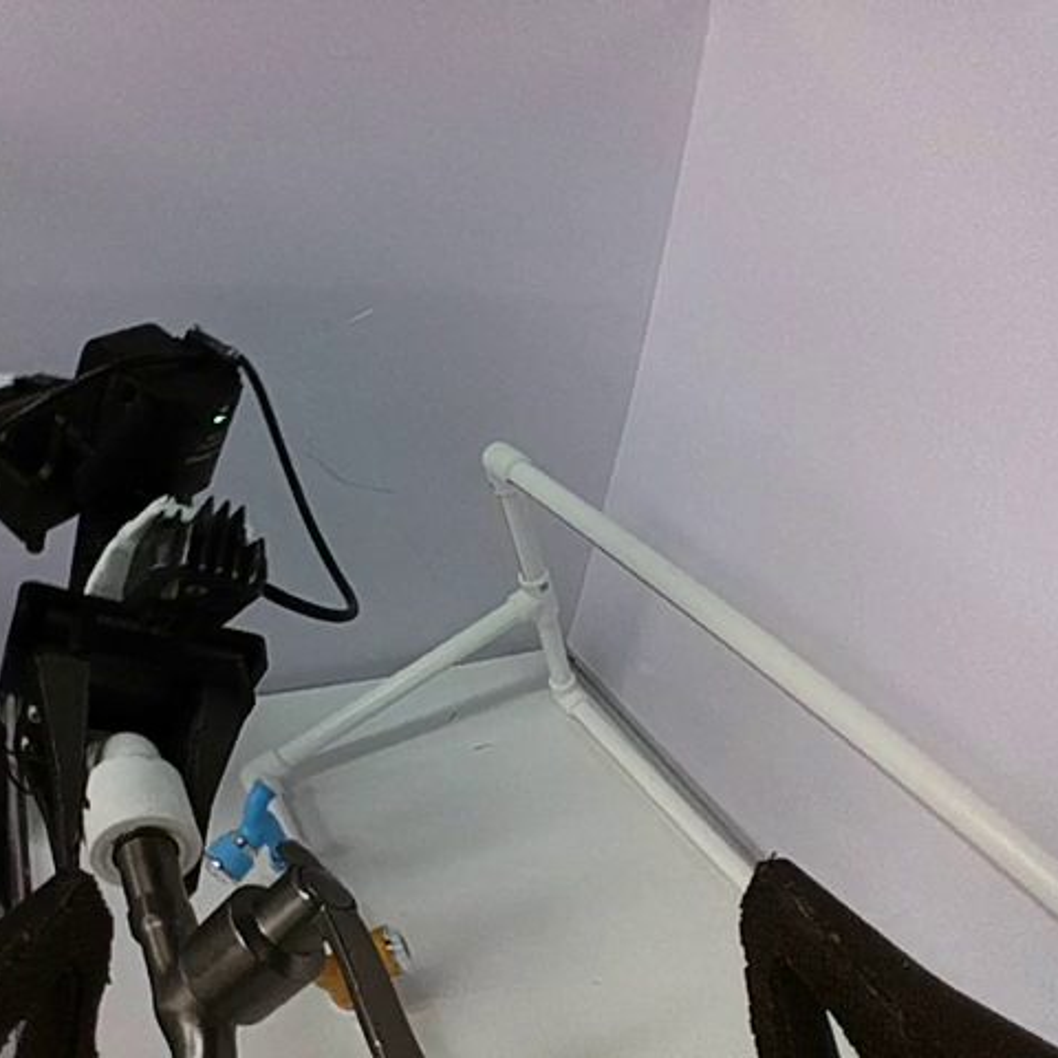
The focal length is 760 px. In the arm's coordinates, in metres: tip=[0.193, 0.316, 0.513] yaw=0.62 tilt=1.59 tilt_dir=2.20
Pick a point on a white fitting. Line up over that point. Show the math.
White fitting: at (137, 792)
Going straight down, the gripper lands: below the image
Gap right in the image ≈ -0.080 m
Gap up in the image ≈ 0.099 m
Image right, in the arm's axes = (cos(yaw), sin(yaw)) = (cos(0.62), sin(0.62)) = (0.814, 0.581)
Image up, in the arm's axes = (-sin(yaw), cos(yaw)) = (-0.581, 0.814)
Move = gap right · image right + gap up · image up = -0.080 · (0.814, 0.581) + 0.099 · (-0.581, 0.814) = (-0.123, 0.034) m
New position = tip + move = (0.193, 0.316) + (-0.123, 0.034) = (0.070, 0.350) m
Length of the move = √((-0.123)² + 0.034²) = 0.128 m
Already lined up (within 0.02 m)? 0.128 ≥ 0.02, so no
